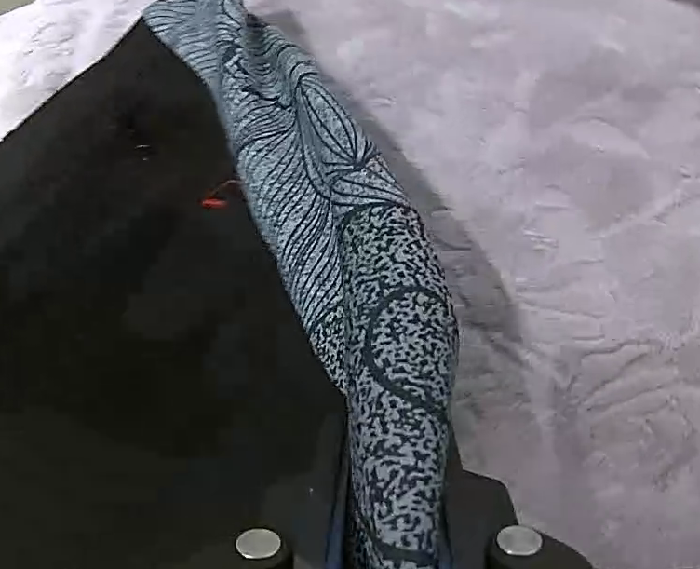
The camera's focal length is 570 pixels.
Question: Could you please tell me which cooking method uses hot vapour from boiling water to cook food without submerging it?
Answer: Steaming

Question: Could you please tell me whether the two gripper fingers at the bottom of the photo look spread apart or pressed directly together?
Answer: Spread apart

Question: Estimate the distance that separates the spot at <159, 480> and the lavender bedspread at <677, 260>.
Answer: Straight line: 15.1 centimetres.

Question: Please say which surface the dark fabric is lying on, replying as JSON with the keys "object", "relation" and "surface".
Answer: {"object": "dark fabric", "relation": "on", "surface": "pale pinkish-lavender blanket"}

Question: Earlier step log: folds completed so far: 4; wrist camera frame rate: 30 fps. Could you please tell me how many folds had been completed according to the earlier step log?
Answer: The log says that 4 folds had been completed.

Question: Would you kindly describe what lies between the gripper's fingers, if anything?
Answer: A folded section of blue-grey patterned fabric lies between the gripper's fingers.

